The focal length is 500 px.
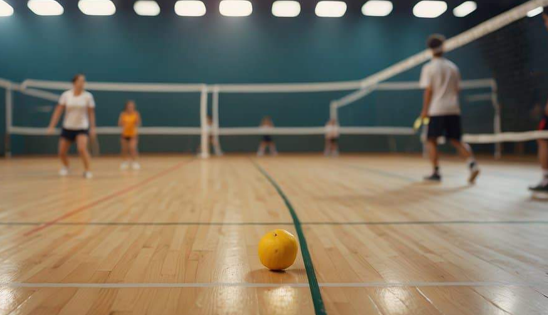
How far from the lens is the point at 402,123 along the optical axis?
16.0 metres

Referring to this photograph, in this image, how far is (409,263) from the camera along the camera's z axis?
2.15 meters

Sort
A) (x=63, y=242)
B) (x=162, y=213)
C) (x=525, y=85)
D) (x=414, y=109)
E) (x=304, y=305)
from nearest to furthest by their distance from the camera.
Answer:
(x=304, y=305), (x=63, y=242), (x=162, y=213), (x=525, y=85), (x=414, y=109)

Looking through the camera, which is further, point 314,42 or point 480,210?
point 314,42

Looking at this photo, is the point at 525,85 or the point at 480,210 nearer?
the point at 480,210

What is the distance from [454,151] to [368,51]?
15.1ft

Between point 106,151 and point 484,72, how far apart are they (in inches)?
458

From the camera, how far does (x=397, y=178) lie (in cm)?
705

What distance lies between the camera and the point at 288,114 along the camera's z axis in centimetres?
1790

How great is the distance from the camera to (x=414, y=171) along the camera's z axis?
8460 mm

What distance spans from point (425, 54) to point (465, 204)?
18.2 feet

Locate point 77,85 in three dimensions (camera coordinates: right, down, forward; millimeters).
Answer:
(-2668, -981, 6577)

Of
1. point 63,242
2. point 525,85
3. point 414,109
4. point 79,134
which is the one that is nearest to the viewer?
point 63,242

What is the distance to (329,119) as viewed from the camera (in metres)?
18.0

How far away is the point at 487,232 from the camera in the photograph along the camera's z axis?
2.95 metres

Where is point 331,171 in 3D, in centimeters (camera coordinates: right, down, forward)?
(95, 23, 840)

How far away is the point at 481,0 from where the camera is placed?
44.9ft

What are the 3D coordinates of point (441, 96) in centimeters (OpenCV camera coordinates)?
(195, -71, 612)

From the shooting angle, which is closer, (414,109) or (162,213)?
(162,213)

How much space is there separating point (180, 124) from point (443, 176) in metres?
11.1

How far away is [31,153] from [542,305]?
54.8ft

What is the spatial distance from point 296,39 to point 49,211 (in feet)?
49.9

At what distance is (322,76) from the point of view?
18.1 meters
